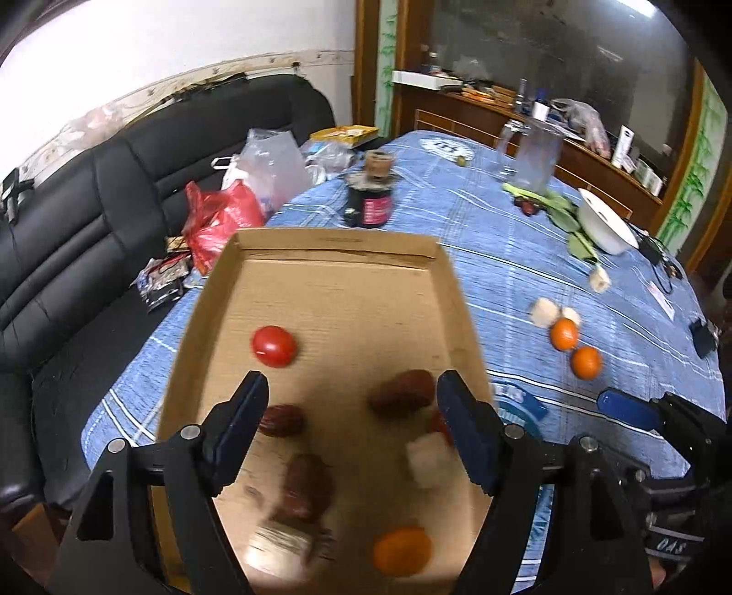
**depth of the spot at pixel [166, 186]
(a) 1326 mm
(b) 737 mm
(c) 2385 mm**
b

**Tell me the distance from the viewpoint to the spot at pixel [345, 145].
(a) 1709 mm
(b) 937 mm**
b

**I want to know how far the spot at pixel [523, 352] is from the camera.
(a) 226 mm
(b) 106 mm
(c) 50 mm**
a

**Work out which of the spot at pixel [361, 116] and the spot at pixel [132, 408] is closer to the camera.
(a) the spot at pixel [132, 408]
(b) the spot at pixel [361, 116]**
a

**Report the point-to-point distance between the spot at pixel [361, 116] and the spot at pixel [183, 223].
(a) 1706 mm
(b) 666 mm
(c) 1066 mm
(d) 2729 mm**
c

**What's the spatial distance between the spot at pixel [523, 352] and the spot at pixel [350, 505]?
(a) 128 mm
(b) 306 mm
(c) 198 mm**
c

